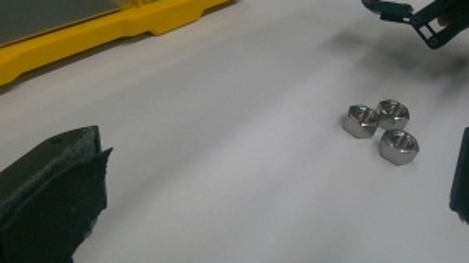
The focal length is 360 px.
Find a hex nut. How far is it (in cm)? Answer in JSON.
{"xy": [393, 111], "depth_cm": 24.8}
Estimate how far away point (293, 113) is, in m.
0.25
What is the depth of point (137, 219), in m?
0.17
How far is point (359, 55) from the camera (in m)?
0.33
